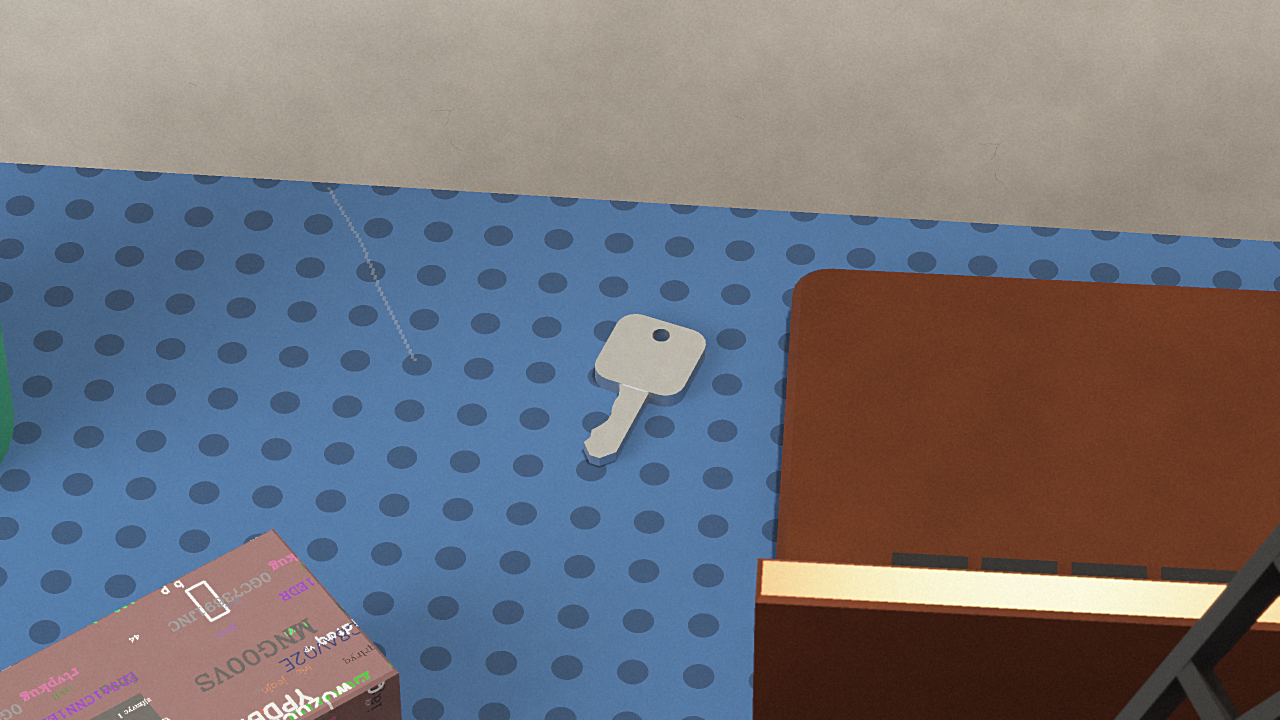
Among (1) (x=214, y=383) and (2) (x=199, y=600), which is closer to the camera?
(2) (x=199, y=600)

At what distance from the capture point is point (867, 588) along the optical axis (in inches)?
27.78

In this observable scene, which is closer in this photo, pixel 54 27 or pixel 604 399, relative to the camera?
pixel 604 399

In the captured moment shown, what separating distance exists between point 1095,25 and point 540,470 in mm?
268

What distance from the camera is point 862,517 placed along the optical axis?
960 millimetres

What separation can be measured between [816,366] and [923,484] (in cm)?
4.1

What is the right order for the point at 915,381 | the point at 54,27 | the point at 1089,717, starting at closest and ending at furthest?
the point at 1089,717 → the point at 915,381 → the point at 54,27

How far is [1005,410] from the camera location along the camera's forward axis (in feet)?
3.219

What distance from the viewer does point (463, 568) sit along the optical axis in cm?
96.7

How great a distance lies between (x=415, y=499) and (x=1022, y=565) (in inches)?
5.29

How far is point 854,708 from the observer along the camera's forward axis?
735 millimetres

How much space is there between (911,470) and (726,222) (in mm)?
96

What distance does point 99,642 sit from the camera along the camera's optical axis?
90.3cm

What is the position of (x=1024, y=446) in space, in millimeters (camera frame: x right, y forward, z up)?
(84, 974, -19)

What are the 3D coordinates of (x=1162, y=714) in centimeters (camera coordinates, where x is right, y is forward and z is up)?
(6.9, 58.7, -4.7)

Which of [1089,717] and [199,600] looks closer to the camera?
[1089,717]

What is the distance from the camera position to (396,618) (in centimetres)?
95.7

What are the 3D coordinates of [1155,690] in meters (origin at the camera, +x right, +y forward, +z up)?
(0.067, 0.581, -0.043)

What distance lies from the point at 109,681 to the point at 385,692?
0.055 meters

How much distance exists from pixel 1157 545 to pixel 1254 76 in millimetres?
268

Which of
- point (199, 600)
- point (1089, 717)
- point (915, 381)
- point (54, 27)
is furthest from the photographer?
point (54, 27)

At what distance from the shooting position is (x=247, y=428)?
39.13 inches

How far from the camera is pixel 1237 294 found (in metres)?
1.005
